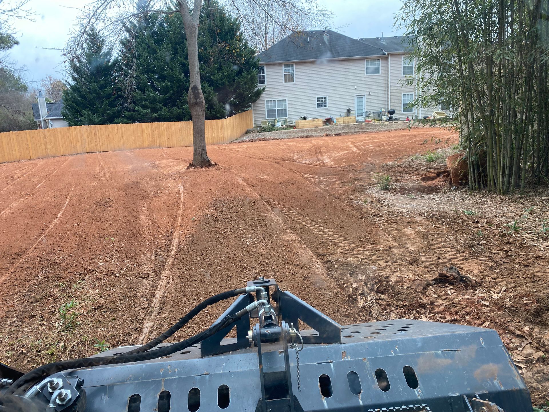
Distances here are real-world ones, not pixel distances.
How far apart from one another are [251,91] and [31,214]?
2160 cm

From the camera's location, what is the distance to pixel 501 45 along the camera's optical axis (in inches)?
268

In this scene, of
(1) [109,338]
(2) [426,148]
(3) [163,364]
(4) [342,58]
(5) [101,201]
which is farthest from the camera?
(4) [342,58]

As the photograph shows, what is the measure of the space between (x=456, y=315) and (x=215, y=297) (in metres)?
2.82

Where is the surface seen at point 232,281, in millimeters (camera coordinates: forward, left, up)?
(4957, 519, -925)

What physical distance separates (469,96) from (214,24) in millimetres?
10847

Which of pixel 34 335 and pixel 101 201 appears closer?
pixel 34 335

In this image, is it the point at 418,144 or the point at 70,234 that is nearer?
the point at 70,234

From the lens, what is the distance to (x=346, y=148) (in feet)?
51.1

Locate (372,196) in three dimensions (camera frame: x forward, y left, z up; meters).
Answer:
(8.36, -2.02, 0.19)

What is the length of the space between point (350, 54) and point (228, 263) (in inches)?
1070

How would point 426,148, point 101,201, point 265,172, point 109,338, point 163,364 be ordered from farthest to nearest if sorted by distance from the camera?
1. point 426,148
2. point 265,172
3. point 101,201
4. point 109,338
5. point 163,364

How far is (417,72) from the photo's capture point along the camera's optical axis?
804 centimetres

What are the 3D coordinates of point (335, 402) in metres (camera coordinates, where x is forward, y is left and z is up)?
(1.55, -0.23, -0.75)

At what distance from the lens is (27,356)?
3.70 meters

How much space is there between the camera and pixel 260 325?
1701 millimetres

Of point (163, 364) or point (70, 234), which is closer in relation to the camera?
point (163, 364)

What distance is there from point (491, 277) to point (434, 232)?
5.46 feet

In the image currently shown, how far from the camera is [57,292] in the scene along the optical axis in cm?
482

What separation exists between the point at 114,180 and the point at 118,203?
9.26 ft

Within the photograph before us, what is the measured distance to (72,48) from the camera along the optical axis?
444 inches

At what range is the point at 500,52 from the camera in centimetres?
621

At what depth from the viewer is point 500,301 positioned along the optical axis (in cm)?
394
